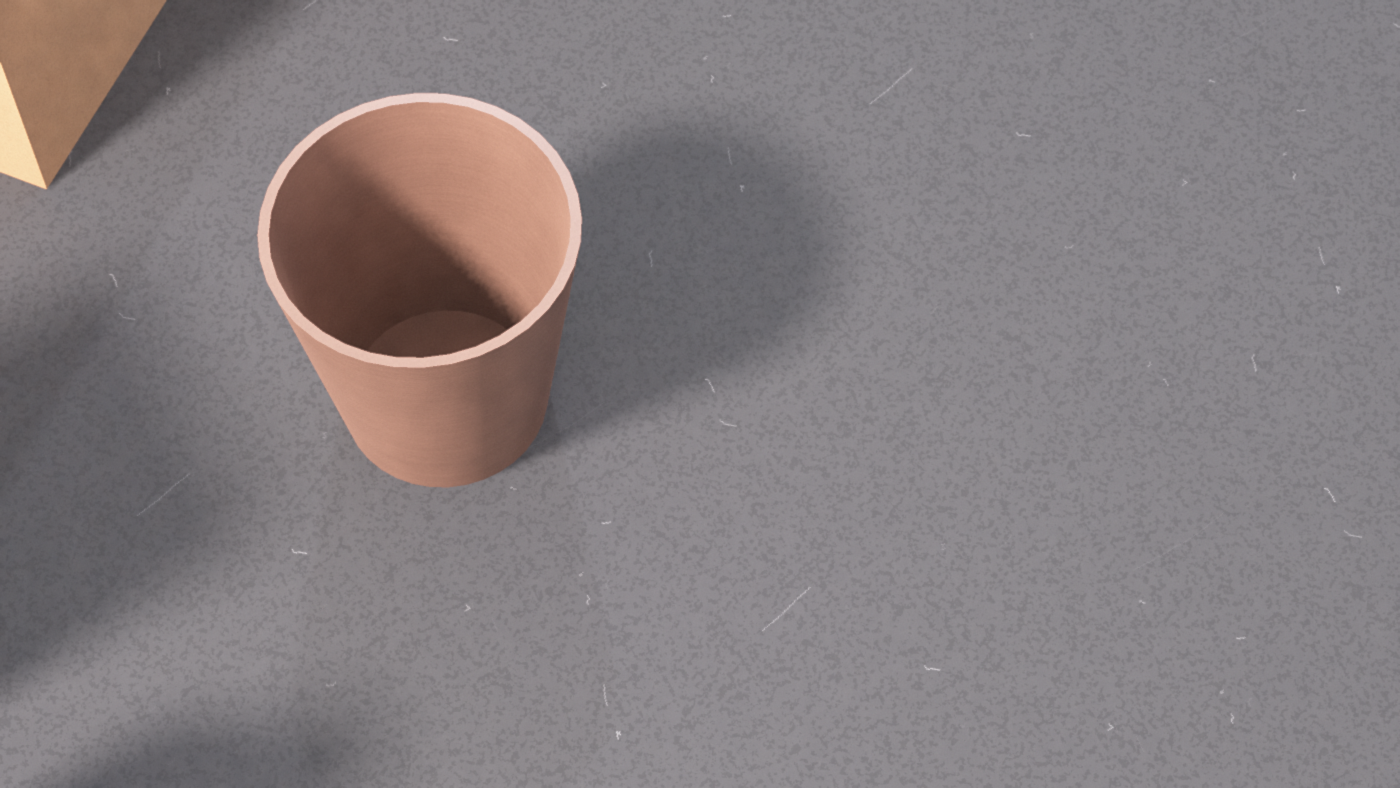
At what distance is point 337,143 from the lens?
79.4cm

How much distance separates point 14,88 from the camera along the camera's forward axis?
84.9cm

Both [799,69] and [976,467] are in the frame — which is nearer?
[976,467]

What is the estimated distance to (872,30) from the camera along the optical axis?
0.927 metres

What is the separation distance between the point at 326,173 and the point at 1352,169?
33.4 cm

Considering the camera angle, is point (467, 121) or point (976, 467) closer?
point (467, 121)

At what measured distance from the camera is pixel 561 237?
0.793m

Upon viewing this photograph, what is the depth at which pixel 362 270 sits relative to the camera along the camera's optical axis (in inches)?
33.03

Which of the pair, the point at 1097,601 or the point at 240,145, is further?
the point at 240,145

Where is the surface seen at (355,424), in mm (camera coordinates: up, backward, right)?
(-9, -818, -101)

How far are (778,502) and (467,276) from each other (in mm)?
118

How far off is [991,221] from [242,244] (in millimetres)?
238

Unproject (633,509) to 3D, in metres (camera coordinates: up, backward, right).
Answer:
(-0.035, -0.842, -0.020)

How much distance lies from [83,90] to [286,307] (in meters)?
0.175

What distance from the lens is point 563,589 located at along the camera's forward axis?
2.720ft

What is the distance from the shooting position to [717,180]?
899 millimetres

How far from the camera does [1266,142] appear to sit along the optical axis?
2.976 ft

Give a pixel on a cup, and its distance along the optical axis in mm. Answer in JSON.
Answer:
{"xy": [427, 276], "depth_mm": 856}
